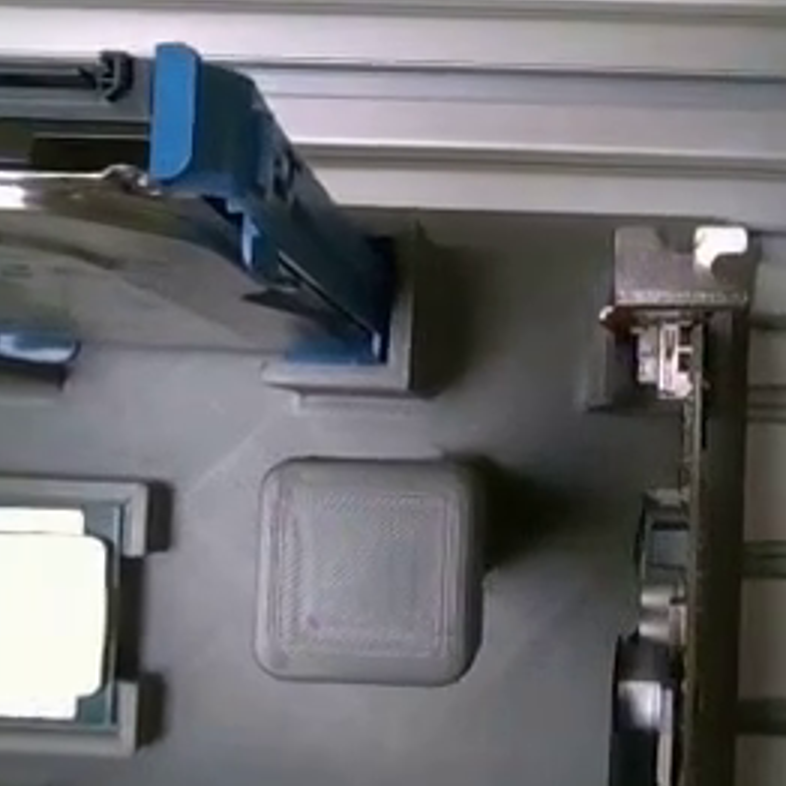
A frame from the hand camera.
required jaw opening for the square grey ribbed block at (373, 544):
2.9 cm
